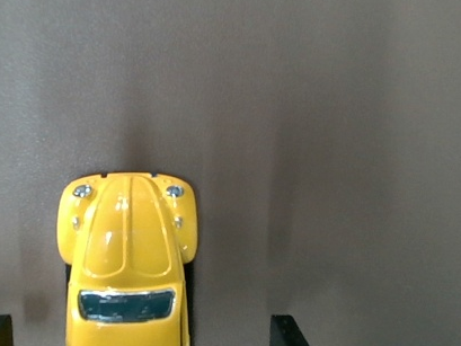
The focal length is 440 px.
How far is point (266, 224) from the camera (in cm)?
17.0
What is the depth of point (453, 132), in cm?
17.0
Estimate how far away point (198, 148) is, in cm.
16.6
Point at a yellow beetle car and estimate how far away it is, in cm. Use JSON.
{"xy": [130, 307], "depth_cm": 13.6}
